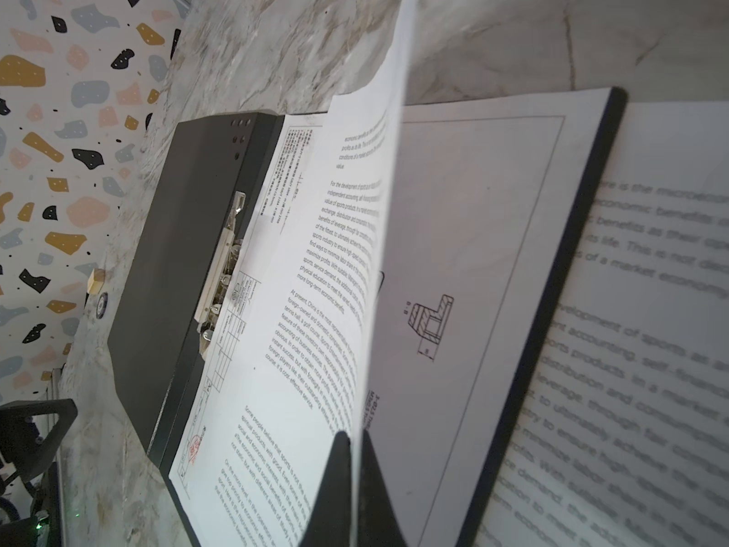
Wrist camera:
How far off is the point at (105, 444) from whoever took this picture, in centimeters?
Somewhere near 35.3 cm.
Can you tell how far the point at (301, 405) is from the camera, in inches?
7.0 in from the camera.
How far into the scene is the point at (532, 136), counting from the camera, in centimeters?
13.2 cm or so.
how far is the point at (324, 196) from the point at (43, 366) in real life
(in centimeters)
About 75.9 cm, straight-line.
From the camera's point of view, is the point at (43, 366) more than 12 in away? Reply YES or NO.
YES
